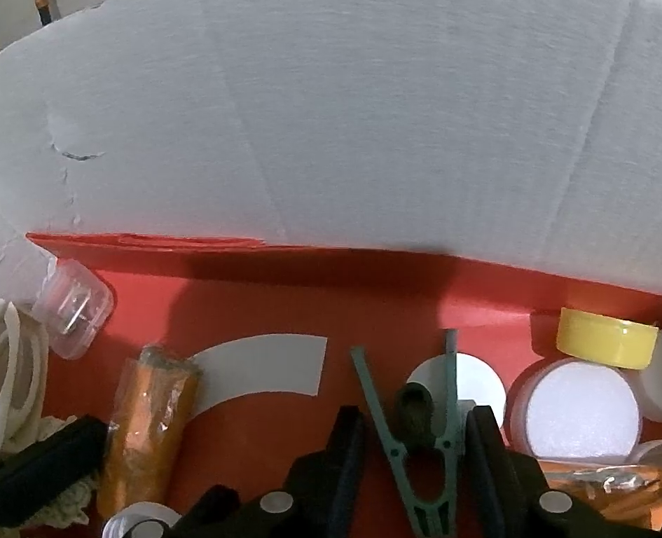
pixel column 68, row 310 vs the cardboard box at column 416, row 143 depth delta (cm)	7
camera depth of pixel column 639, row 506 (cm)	7
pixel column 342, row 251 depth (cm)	12
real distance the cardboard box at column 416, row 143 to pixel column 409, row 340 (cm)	7
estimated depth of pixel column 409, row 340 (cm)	13
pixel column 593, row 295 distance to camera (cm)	11
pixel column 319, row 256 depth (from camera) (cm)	12
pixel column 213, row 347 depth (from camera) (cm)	14
